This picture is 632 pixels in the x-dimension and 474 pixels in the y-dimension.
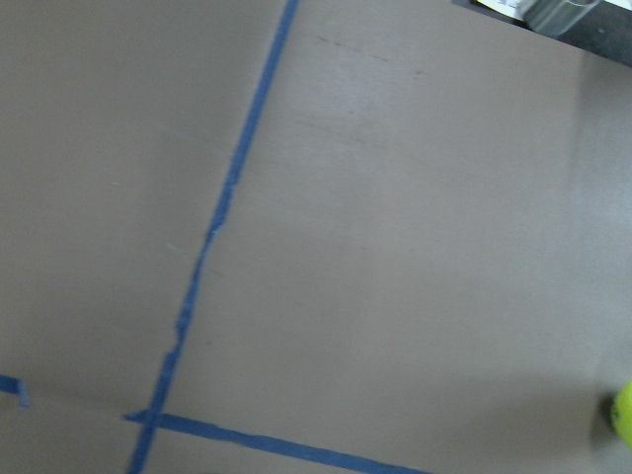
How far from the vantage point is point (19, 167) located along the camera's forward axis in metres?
0.31

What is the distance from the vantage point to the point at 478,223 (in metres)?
0.37

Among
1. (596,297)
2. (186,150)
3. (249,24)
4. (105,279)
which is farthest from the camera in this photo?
(596,297)

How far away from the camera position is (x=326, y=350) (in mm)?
332

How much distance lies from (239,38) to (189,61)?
0.04 m

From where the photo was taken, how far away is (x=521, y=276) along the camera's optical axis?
37.5 centimetres

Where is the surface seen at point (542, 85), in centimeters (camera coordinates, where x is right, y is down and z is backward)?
(20.3, -13.5, -41.1)

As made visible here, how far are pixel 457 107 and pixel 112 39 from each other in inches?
10.95

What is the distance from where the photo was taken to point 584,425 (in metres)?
0.36

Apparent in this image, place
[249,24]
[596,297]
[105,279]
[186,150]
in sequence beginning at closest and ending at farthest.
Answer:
[105,279]
[186,150]
[249,24]
[596,297]

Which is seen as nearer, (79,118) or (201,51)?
(79,118)

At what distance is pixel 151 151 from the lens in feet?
1.08

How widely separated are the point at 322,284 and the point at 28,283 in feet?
0.65

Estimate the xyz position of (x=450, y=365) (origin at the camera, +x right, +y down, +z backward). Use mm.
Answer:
(102, 100, -349)

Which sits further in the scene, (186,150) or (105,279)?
(186,150)

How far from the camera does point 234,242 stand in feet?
1.08

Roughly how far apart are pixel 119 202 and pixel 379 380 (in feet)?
0.74

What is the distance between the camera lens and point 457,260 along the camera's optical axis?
0.36 metres

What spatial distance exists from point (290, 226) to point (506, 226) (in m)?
0.18

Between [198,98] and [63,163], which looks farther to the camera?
[198,98]

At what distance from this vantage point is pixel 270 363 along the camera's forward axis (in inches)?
12.65

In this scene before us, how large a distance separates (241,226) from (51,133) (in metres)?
0.14

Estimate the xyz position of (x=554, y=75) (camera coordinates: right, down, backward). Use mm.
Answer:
(217, -146, -416)
